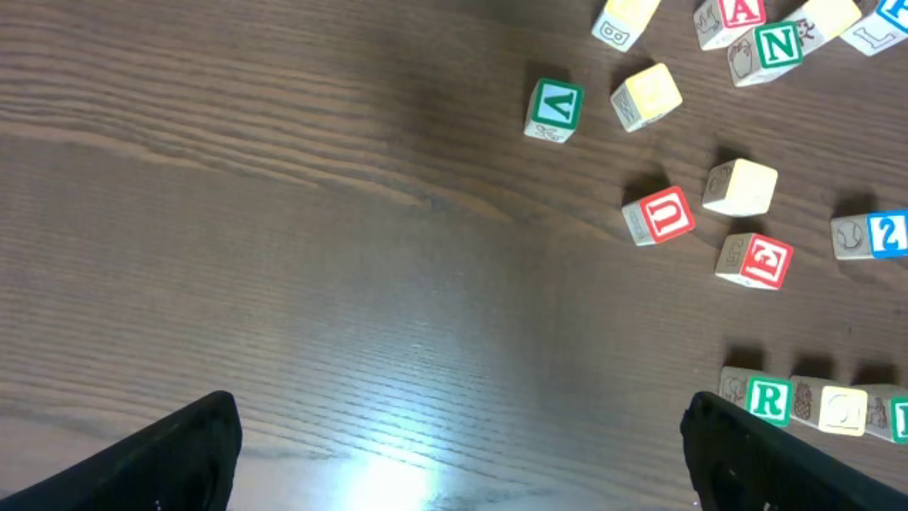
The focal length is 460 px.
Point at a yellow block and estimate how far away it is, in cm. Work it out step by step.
Location: (650, 84)
Endpoints: (644, 72), (664, 112)
Apparent size = √((664 - 644)² + (112 - 72)²) = 45 px
Physical size ≈ 3.0 cm
Distance = focal length · physical size / apparent size = 460 · 3.0 / 45 = 30.7 cm
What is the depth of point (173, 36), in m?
0.33
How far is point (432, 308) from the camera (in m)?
0.32
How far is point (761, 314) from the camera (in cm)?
32.7
